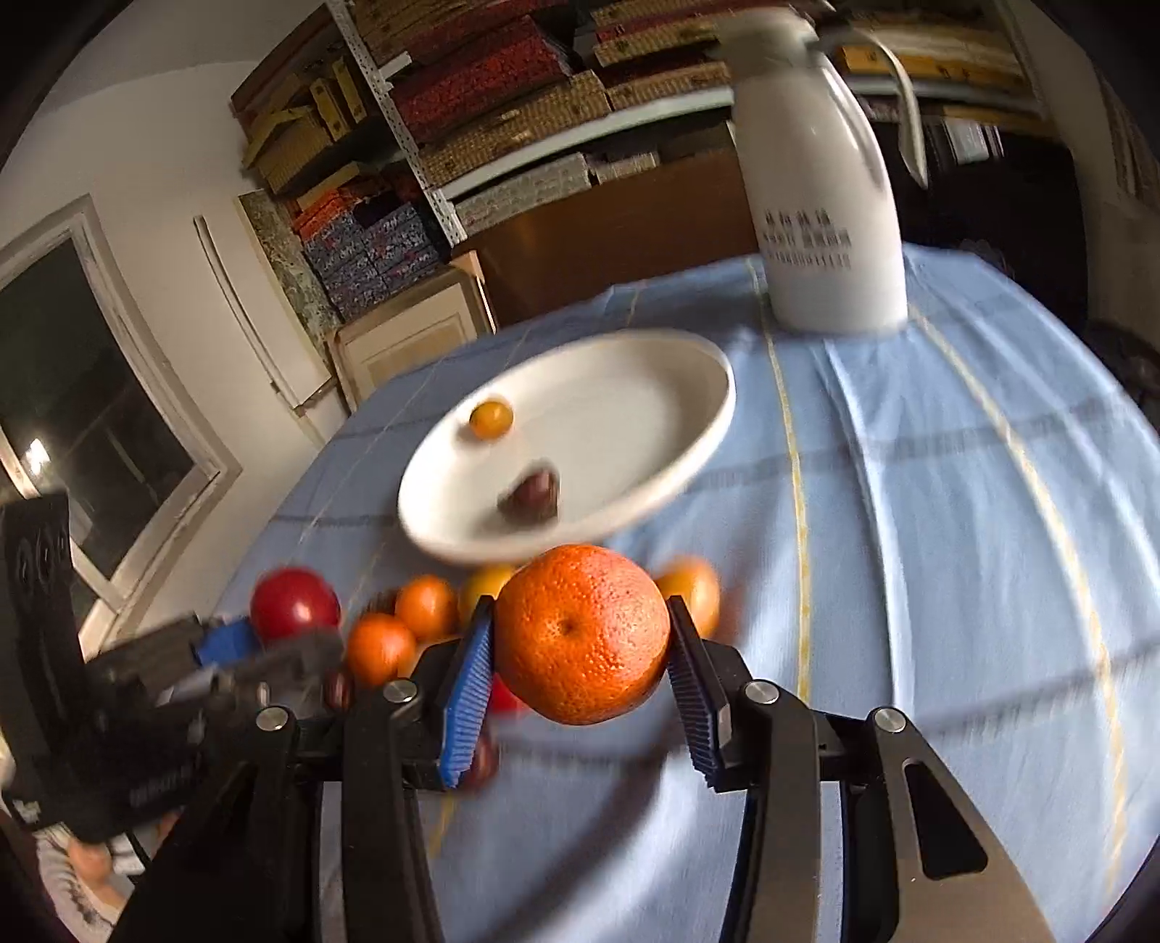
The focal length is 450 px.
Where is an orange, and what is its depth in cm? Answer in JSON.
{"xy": [581, 620], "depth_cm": 9.8}
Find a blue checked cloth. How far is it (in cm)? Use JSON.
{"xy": [924, 515], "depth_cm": 18.1}
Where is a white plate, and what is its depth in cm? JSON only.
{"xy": [630, 414], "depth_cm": 34.0}
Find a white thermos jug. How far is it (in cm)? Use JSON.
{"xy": [823, 211], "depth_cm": 25.6}
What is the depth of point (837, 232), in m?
0.26
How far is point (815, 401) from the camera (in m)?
0.28
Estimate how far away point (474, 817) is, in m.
0.16
